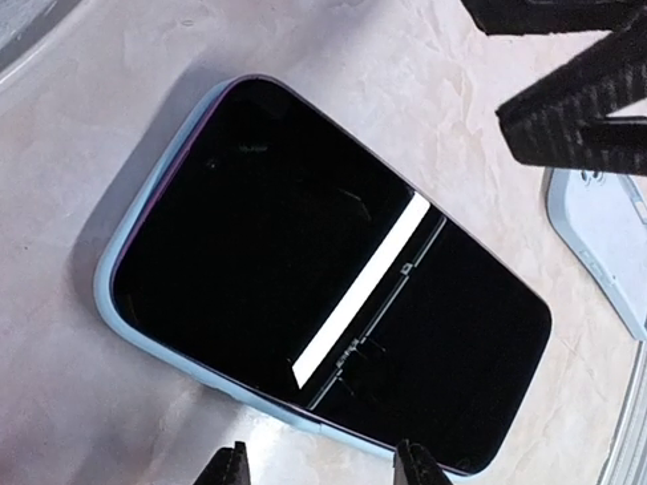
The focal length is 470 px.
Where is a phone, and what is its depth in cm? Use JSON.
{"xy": [274, 261], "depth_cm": 11.7}
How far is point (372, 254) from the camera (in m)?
0.132
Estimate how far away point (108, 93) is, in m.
0.111
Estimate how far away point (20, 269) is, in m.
0.097
